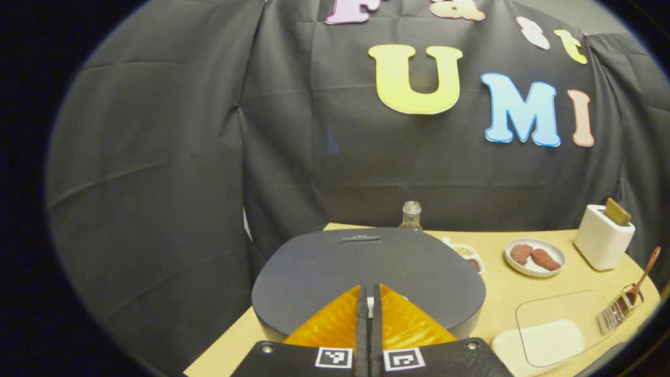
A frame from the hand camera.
The range from the camera to pixel [199, 119] is 25.7 in.
Weighing pixel [505, 274] against pixel [241, 305] for camera distance, the nearer is pixel [505, 274].
The range from the camera to pixel [462, 166] is 26.2 in.
The Euclidean distance from pixel [505, 274] to pixel [379, 151] measures 23.1 in.
The range from the camera to pixel [330, 33] is 26.0 in.
The distance between the lens and pixel [379, 151] is 28.5 in.
